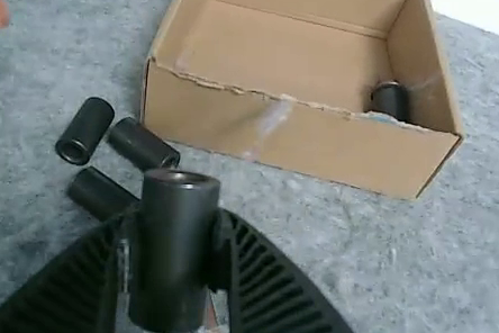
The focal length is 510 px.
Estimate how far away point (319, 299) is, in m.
0.10
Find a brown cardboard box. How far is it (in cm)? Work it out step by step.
Pixel: (279, 128)
Edge pixels: (159, 28), (454, 101)
Span in the image = sqrt((454 - 159)^2 + (101 - 28)^2) = 304 px
Physical span: about 15.1 cm
Distance from the camera = focal length * physical span / span in the image = 510 * 15.1 / 304 = 25.3 cm
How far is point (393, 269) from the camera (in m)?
0.24
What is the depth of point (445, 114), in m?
0.25
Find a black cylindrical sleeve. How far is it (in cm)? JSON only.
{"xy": [170, 275], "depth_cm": 11.7}
